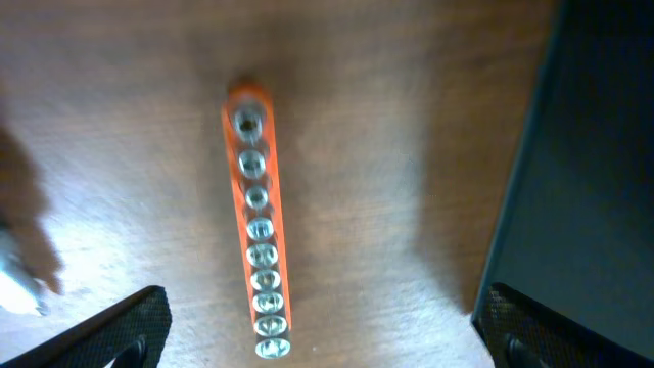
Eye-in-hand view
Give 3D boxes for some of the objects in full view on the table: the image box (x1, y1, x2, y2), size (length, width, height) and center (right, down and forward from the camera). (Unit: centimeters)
orange socket rail: [222, 85, 291, 359], [11.6, 1.6, 2.1], [-2.5, 2.3, 13.1] cm

